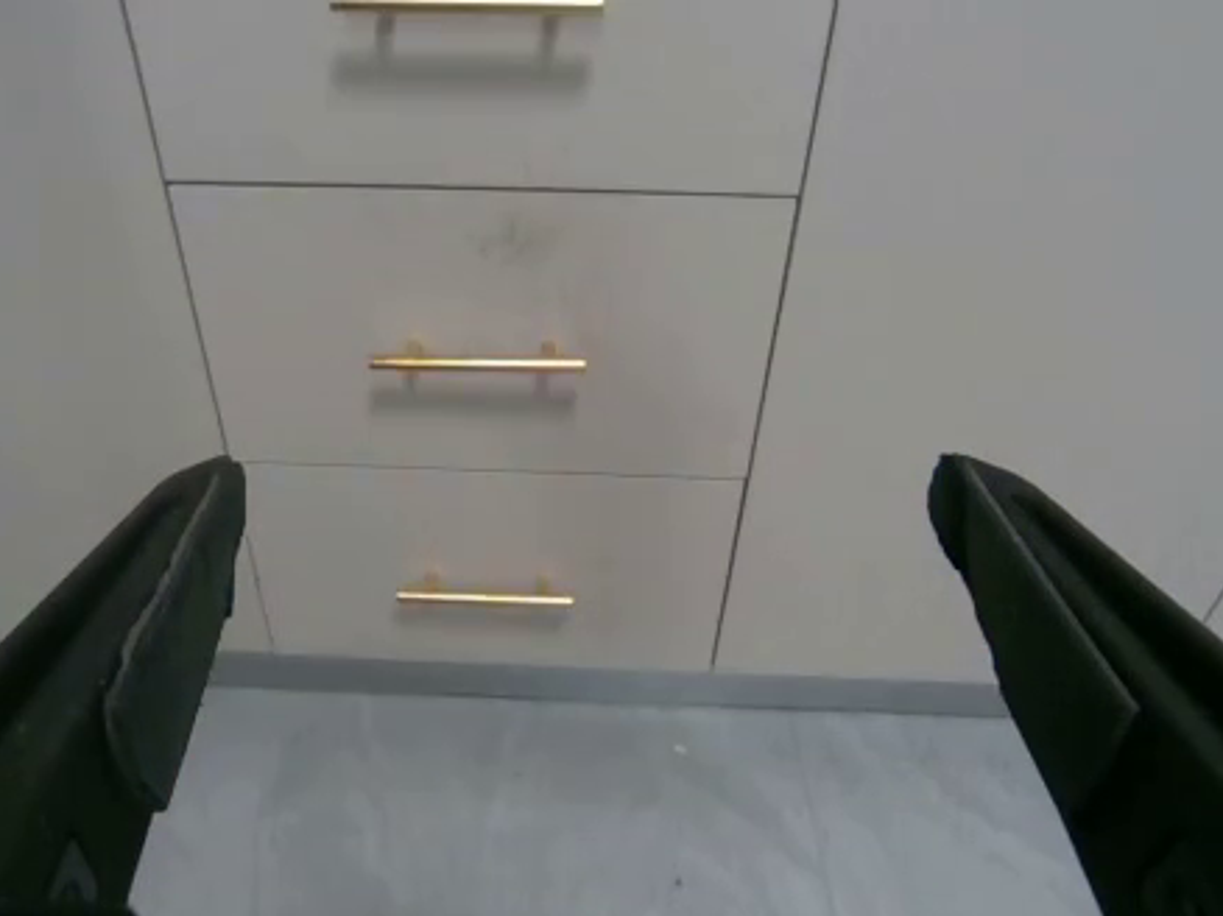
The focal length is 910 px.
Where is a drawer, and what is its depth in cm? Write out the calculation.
Position in the image: (651, 96)
Opposite edges: (149, 97), (813, 97)
Apparent span = 813 − 149 = 664 px
Real span ≈ 39.5 cm
Distance from the camera = focal length × real span / apparent span = 910 × 39.5 / 664 = 54.1 cm
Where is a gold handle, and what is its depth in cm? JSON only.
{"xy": [428, 590], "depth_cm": 80.7}
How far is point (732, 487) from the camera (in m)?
0.719
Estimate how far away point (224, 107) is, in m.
0.545
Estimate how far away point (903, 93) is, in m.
0.527
